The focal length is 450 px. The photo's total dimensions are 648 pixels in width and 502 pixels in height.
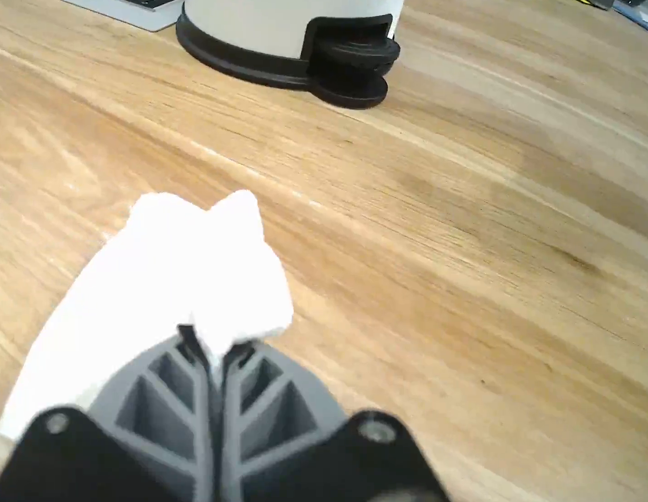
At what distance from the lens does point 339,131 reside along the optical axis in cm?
28.1

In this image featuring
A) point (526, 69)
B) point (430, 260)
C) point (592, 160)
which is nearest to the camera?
point (430, 260)

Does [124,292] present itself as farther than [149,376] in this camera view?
Yes

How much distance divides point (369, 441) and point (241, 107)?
23.9 centimetres

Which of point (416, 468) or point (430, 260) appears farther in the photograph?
point (430, 260)

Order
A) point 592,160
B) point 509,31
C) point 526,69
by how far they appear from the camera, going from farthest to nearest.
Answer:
point 509,31
point 526,69
point 592,160

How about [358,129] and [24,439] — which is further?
[358,129]

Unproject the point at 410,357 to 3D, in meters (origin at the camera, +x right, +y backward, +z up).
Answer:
(0.035, -0.185, -0.042)

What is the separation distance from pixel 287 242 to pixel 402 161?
10.4 centimetres

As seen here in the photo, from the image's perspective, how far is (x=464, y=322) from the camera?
0.666 feet

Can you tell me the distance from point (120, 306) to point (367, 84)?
0.835 ft

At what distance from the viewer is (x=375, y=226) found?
0.755 feet

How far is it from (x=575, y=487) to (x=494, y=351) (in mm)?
60

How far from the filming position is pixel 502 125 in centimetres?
33.4

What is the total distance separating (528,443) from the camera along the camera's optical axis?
173mm

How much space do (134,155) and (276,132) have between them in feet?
0.287

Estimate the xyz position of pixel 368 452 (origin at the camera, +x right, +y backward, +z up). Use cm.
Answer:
(0.8, -7.6, -3.3)

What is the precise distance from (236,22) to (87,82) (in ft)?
0.360

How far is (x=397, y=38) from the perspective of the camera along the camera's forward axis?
408 millimetres

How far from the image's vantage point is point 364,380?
0.173 m

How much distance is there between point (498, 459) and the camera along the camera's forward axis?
16.5 cm

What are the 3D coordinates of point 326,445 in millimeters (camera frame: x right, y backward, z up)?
(1, -76, -33)

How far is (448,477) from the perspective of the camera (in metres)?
0.156
